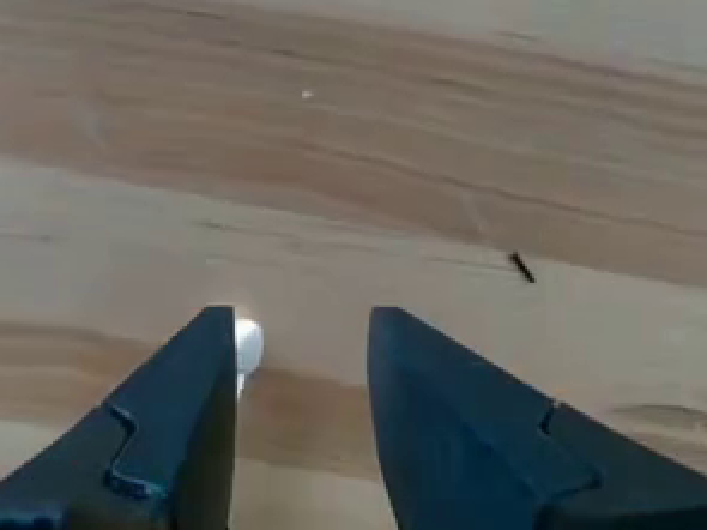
[request] what is distance of the point at (192, 380) to the camera
[reply] 0.080 meters
[request] Tell me the distance from the viewpoint to the point at (82, 106).
[reply] 0.114 meters
[request] Camera-to-point at (63, 209) range?
[reply] 0.117 meters
[request] Check: the point at (358, 202) nearer than 0.18 meters to camera? Write 1 for yes and 0 for no.
[reply] 1
[request] So is the point at (705, 133) further from the camera than 0.06 meters, would you say? Write 1 for yes and 0 for no.
[reply] 1
[request] I'm wondering how far the point at (705, 133) is from the point at (192, 380).
[reply] 0.096 meters
[request] how far between the point at (358, 202) and the point at (250, 317)
[reply] 0.026 meters
[request] distance from camera to the point at (660, 200)?
[reply] 0.135 meters
